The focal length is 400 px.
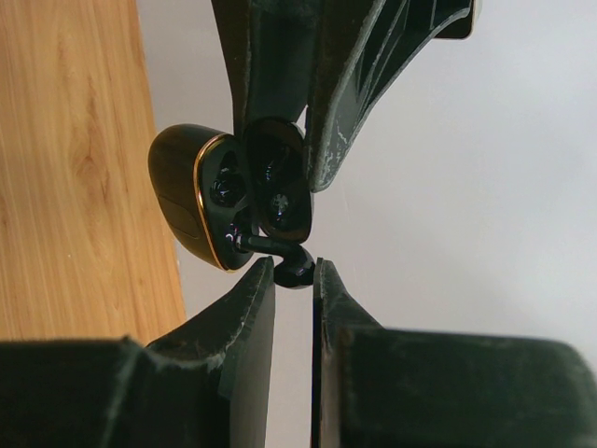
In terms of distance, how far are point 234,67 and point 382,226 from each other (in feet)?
1.31

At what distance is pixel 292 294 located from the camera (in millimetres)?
530

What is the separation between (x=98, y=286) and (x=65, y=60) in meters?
0.21

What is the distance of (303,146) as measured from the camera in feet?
0.43

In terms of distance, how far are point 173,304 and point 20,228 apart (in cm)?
24.4

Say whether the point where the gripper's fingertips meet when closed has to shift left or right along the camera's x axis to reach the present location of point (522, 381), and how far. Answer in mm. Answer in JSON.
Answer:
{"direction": "right", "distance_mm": 21}

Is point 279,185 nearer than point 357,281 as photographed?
Yes

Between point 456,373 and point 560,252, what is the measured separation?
549mm

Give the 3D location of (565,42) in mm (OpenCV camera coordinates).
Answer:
(320, -217, 468)

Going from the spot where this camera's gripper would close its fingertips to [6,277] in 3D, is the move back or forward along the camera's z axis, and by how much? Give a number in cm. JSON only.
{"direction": "forward", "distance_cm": 13.0}

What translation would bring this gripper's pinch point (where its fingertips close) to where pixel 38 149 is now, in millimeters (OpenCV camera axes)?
(-208, -78, 176)

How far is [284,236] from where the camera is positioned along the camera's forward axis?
154mm

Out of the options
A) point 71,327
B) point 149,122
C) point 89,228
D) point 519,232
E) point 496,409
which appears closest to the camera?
point 496,409

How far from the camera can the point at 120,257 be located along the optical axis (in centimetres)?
41.8

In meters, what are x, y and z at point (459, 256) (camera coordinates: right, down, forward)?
(0.203, 0.040, 0.500)

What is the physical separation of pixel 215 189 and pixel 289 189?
1.08 inches

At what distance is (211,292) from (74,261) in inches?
8.66

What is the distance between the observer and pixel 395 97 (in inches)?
19.62

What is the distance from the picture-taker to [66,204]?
0.35 meters

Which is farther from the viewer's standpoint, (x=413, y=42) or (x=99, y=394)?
(x=413, y=42)

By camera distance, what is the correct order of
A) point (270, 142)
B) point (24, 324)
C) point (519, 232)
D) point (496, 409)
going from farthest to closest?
point (519, 232)
point (24, 324)
point (270, 142)
point (496, 409)

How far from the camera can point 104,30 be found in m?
0.44

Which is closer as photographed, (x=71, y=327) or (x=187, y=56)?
(x=71, y=327)

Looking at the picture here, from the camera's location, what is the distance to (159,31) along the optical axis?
1.740 feet

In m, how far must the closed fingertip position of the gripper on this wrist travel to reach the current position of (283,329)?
0.41

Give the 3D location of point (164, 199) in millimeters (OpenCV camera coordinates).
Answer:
(-44, -8, 132)

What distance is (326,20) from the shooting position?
113mm
